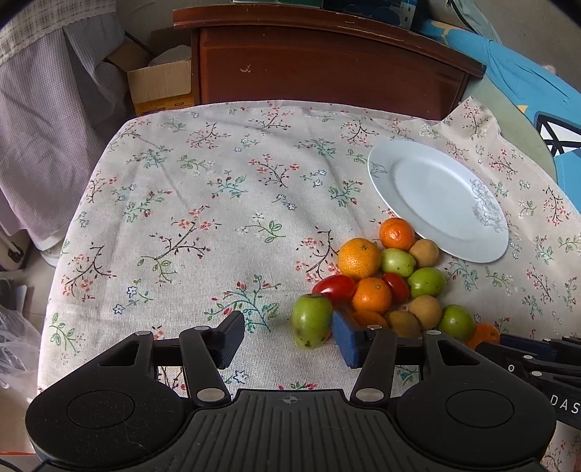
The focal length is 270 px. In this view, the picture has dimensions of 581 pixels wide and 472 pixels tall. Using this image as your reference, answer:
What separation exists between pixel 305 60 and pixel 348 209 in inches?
9.03

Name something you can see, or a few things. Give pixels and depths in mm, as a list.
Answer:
- cardboard box (160, 85): 385 mm
- dark wooden cabinet (327, 58): 305 mm
- green fruit (312, 321): 159 mm
- white plate (436, 198): 284 mm
- tablecloth (200, 218): 229 mm

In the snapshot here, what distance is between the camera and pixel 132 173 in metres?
0.254

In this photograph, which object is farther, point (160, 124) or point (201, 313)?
point (160, 124)

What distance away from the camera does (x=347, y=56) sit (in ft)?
0.996

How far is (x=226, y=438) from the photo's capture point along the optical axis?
46 millimetres

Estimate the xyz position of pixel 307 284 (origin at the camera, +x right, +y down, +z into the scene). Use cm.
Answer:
(1.3, 2.6, 20.3)

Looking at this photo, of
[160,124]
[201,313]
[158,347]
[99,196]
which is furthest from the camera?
[160,124]

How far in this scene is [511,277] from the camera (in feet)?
0.748

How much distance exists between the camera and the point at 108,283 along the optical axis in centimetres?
17.7

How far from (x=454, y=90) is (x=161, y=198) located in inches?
19.39

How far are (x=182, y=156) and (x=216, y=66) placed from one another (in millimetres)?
141

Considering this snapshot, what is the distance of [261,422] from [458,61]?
0.502 metres

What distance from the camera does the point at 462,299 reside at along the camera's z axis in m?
0.208

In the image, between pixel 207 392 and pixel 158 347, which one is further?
pixel 158 347

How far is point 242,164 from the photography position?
27.9cm

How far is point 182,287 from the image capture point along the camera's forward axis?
18.7 cm

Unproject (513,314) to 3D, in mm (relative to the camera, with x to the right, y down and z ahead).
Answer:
(225, 65, 199)
